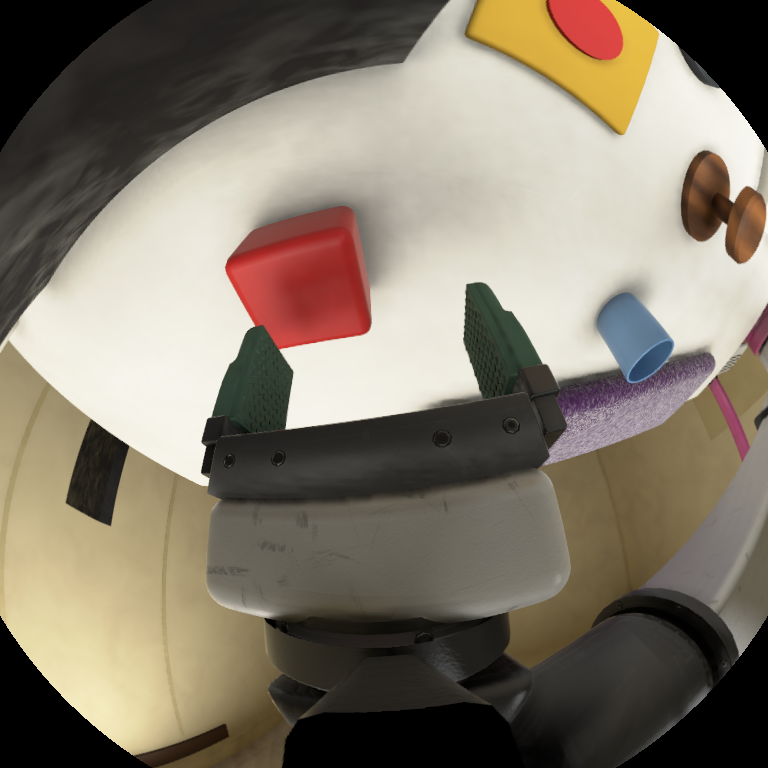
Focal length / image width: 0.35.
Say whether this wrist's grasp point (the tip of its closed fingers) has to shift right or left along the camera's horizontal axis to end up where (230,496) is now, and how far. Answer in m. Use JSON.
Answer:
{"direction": "left", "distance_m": 0.036}

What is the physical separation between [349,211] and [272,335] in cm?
9.1

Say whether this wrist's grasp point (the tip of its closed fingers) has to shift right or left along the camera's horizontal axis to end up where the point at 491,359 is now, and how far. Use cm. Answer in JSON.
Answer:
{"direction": "right", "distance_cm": 4.8}

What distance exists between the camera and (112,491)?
1.399 feet

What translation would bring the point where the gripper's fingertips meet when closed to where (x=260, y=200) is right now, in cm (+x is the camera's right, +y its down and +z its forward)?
(-7.2, -9.3, 0.6)

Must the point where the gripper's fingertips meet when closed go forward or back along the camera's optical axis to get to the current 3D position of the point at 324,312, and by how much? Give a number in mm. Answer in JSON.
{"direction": "forward", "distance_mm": 22}

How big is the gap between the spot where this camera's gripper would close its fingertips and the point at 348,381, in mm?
170

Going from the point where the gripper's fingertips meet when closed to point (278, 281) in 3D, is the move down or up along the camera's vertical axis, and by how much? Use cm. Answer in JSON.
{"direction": "up", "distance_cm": 2.9}

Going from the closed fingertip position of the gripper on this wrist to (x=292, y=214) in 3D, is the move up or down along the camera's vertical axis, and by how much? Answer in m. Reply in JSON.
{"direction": "up", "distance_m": 0.086}

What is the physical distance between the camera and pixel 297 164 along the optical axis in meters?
0.119

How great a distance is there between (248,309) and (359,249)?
75mm

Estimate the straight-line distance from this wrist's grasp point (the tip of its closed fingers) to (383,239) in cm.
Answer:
8.5

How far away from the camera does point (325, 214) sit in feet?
0.434

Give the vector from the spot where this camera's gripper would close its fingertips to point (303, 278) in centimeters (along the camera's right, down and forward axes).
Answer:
(-3.5, -3.0, 0.2)

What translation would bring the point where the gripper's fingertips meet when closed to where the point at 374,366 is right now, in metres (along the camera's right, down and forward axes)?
(-0.002, 0.008, 0.149)

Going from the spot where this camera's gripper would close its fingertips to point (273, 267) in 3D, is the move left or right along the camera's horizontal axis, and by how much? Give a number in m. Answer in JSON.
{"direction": "left", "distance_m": 0.049}

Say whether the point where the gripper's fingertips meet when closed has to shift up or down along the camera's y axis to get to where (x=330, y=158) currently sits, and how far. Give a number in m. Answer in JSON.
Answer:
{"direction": "up", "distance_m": 0.109}

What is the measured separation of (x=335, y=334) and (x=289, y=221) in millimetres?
78

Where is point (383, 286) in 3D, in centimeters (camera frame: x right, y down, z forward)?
(0.0, -7.6, 20.1)

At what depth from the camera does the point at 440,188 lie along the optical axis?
0.139 m
